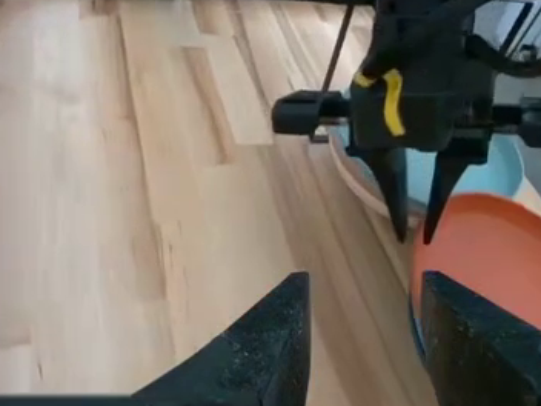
Lateral offset, tool tip to the blue plate at 497,177? No need to be exact. Answer: right 16 cm
Where is the orange plate at 500,249 left-right relative to the gripper fingers, and how far? No need to be exact. Answer: right 14 cm
What forward advance puts the fingertips level with the orange plate at 500,249? No need to be exact. Answer: approximately 29 cm
